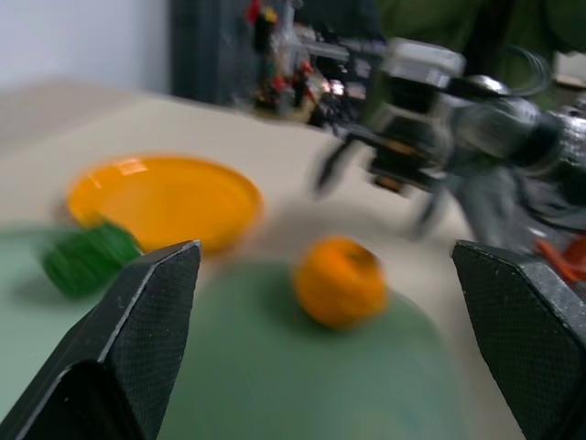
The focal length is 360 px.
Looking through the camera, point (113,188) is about 41.5 centimetres away.
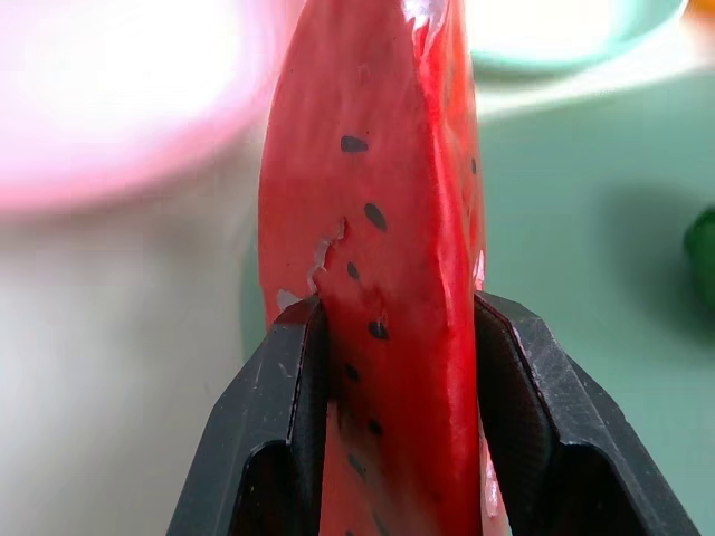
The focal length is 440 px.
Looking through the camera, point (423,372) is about 6.5 centimetres away.
